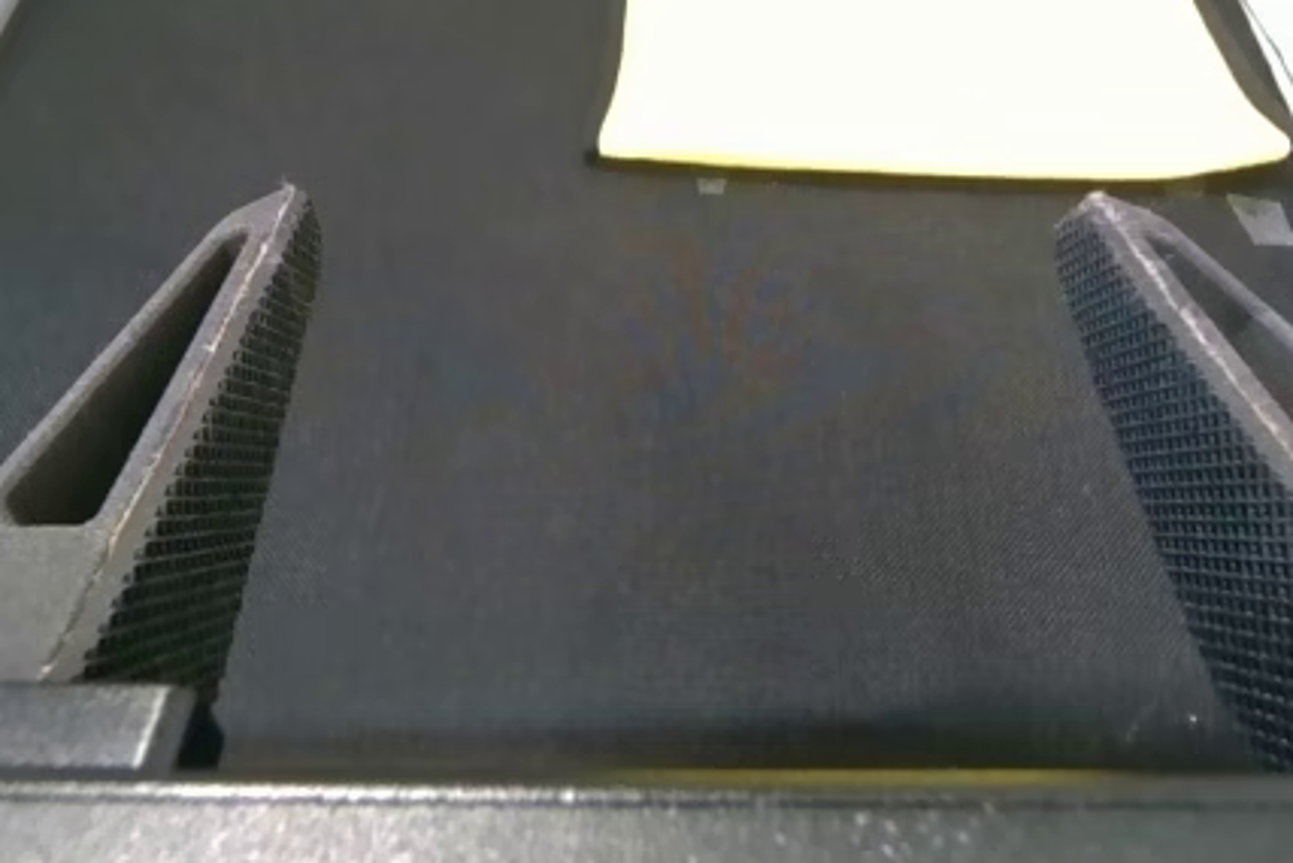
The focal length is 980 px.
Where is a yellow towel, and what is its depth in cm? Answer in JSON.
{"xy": [909, 10], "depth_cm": 50.9}
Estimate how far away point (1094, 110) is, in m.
0.457
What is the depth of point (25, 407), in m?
0.383
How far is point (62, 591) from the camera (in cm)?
7.0
